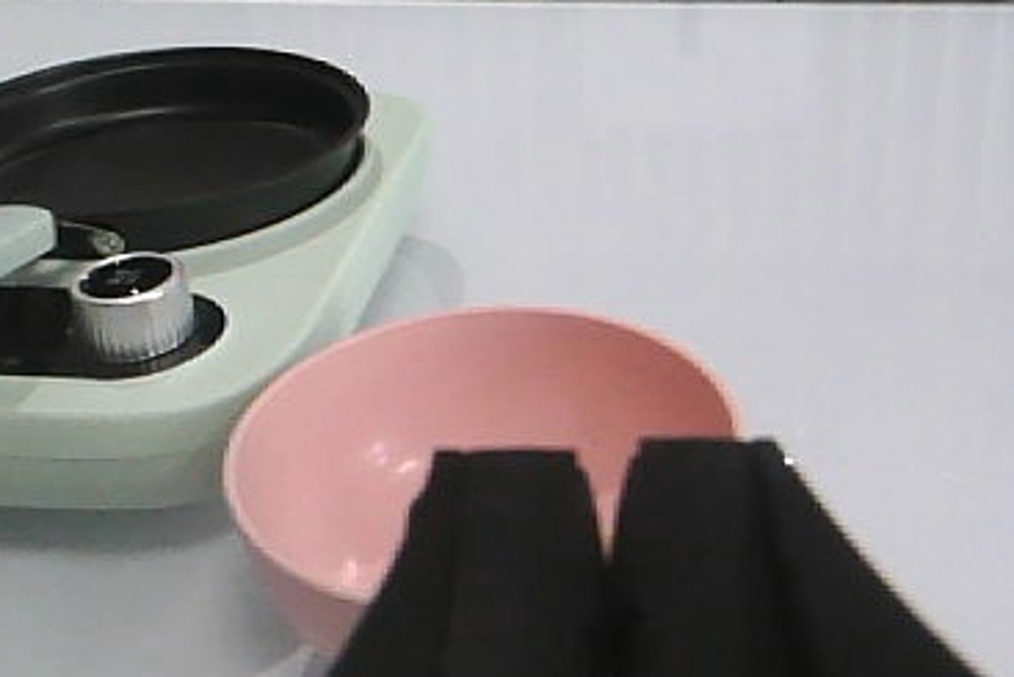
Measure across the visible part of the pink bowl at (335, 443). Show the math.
Actual span ≈ 12.9 cm
Edge pixels: (247, 535), (677, 351)
Apparent span = √((677 − 247)² + (535 − 351)²) = 468 px
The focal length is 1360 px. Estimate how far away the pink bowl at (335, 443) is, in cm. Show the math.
Depth = focal length × actual span ÷ apparent span = 1360 × 12.9 ÷ 468 = 37.5 cm
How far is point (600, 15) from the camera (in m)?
0.882
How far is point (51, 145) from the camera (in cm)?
54.6
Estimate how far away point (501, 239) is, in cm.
58.7
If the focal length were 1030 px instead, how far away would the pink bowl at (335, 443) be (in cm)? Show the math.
Depth = focal length × actual span ÷ apparent span = 1030 × 12.9 ÷ 468 = 28.4 cm
